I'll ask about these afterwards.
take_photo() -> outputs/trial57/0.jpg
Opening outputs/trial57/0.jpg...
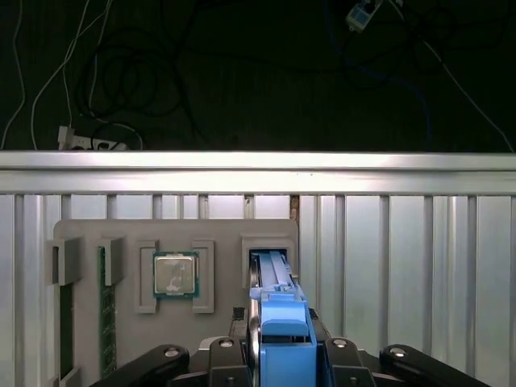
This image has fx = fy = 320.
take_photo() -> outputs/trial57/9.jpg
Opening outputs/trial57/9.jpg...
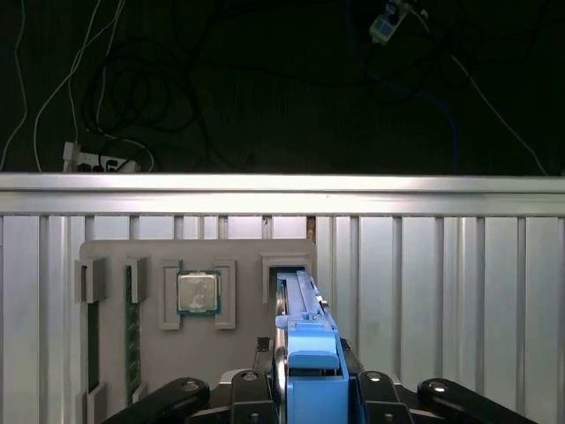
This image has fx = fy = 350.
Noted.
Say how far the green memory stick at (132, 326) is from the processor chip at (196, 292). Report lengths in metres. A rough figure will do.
Roughly 0.06 metres in a straight line.

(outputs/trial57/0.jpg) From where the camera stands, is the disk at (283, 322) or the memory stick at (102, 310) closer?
That's the disk.

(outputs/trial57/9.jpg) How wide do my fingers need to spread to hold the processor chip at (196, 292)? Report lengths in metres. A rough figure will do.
Best guess: 0.04 metres.

